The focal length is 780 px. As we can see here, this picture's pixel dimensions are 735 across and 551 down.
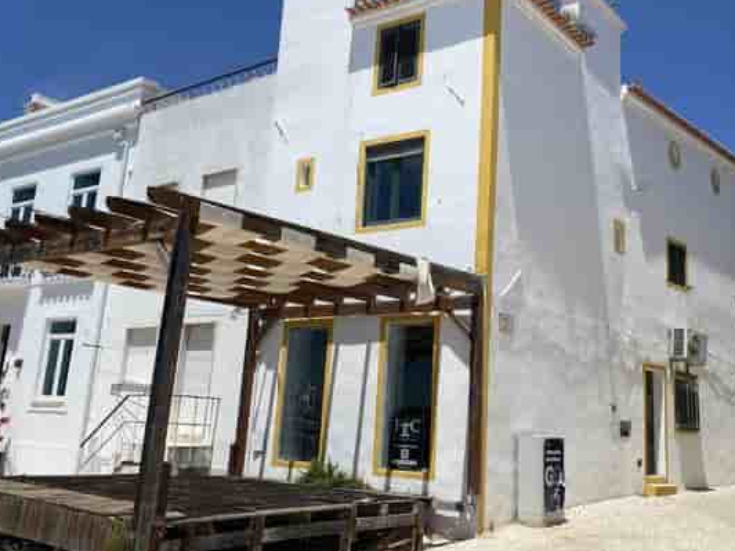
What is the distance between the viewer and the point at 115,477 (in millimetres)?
10457

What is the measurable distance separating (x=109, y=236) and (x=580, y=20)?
938 centimetres

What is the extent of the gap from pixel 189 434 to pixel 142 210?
23.0 ft

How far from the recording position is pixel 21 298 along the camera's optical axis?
17.8m

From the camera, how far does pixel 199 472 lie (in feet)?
41.8

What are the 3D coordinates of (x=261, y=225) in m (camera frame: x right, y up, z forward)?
(-1.01, 0.48, 7.52)

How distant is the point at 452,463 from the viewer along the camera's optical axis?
33.0ft

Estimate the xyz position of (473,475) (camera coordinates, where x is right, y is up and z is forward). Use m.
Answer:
(1.32, -2.49, 9.77)

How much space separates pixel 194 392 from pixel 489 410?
6.03 metres

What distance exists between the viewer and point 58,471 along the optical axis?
15.2m

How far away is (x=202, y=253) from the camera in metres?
8.75

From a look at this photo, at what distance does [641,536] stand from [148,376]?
9153mm

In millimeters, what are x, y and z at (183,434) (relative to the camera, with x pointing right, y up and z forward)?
(-3075, -2652, 13368)

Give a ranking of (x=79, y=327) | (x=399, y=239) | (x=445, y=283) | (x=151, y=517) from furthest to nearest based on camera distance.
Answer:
1. (x=79, y=327)
2. (x=399, y=239)
3. (x=445, y=283)
4. (x=151, y=517)

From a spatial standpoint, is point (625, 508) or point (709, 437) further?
point (709, 437)

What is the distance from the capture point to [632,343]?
13.8 metres

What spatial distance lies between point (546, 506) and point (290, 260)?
15.6 feet

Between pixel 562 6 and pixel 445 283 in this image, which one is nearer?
pixel 445 283

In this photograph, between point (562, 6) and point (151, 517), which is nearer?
point (151, 517)

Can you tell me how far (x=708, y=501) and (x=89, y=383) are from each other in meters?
11.4

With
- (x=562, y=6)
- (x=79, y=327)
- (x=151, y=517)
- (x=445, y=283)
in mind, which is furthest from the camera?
(x=79, y=327)

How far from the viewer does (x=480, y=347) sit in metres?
10.1

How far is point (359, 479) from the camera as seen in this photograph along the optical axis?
10.9 metres
